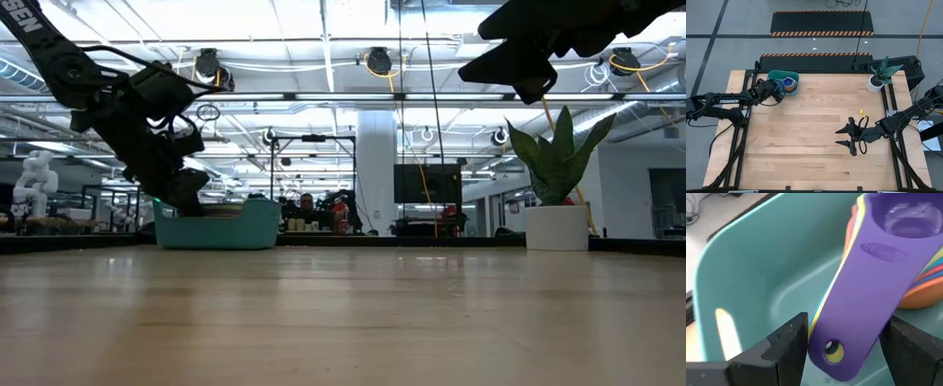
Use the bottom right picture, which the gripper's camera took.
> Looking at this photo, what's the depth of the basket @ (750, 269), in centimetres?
Around 19.3 centimetres.
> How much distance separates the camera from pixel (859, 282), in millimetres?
Around 95 millimetres.
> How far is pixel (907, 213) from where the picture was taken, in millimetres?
Its depth is about 113 millimetres.
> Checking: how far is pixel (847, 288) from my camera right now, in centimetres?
The depth is 9.7 centimetres.
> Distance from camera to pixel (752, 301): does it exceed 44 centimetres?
No.
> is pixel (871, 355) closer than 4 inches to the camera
No.
